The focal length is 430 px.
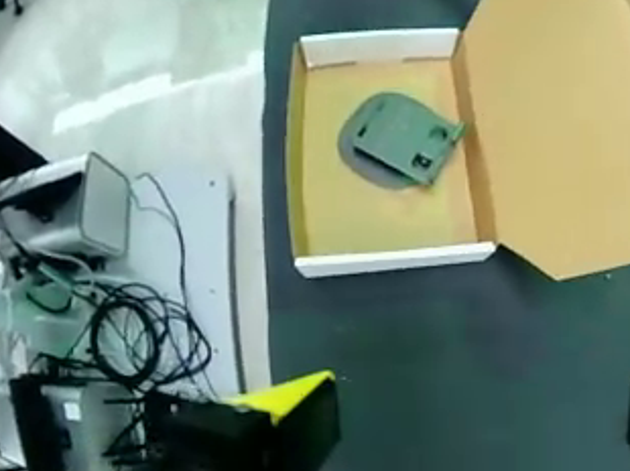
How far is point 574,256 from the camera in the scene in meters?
0.229

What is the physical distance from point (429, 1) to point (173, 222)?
905 mm

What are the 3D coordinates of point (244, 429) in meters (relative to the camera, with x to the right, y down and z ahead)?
(-0.017, 0.038, 0.079)

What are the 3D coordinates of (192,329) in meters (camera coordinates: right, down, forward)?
(-0.322, 0.228, 1.027)

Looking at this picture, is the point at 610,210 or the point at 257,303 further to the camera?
the point at 257,303

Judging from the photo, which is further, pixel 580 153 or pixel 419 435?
pixel 419 435

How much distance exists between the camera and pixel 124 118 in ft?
4.500

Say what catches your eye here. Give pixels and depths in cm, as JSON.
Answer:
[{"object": "shallow tray", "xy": [389, 238], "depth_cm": 32.8}]

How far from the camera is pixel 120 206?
1.107 meters

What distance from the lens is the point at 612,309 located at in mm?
281

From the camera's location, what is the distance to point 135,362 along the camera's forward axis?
3.339 feet

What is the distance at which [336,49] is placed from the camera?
356mm

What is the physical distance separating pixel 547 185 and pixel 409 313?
0.140m

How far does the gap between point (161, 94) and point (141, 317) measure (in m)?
0.749

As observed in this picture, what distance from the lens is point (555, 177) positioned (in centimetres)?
24.7

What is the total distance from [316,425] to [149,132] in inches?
55.17

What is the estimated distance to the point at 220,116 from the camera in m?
1.292

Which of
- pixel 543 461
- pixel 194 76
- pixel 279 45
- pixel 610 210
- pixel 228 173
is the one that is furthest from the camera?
pixel 194 76
